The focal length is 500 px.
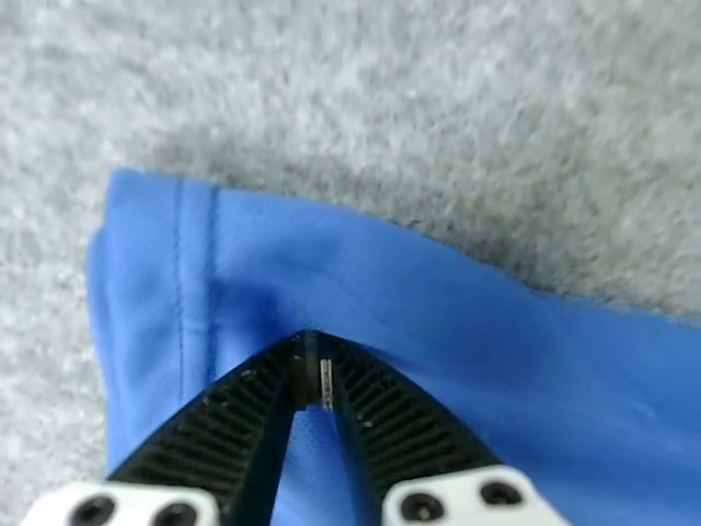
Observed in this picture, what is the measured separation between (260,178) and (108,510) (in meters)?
0.060

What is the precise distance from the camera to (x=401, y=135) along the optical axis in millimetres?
93

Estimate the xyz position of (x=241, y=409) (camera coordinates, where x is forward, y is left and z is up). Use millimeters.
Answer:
(96, 19, -29)

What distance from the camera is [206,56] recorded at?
3.42 inches

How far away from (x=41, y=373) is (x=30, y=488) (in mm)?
47

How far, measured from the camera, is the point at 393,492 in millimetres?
74

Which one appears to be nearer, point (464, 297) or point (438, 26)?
point (438, 26)

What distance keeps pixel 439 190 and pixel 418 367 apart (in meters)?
0.044

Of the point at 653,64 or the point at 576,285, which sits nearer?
the point at 653,64

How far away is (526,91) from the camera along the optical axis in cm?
8.9

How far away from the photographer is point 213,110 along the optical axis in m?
0.091

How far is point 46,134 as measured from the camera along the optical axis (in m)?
0.094

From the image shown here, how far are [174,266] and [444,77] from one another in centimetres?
6.3

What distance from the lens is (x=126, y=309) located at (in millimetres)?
106

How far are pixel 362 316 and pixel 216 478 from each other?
0.149 ft

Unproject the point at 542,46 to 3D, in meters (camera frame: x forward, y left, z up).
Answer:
(0.085, -0.035, 0.036)

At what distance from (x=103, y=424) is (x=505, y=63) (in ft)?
0.413

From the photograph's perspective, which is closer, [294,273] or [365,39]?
[365,39]

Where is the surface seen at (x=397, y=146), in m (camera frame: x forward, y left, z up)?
(0.094, -0.011, 0.021)

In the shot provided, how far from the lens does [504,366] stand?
116mm

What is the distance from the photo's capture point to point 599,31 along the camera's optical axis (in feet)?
0.275
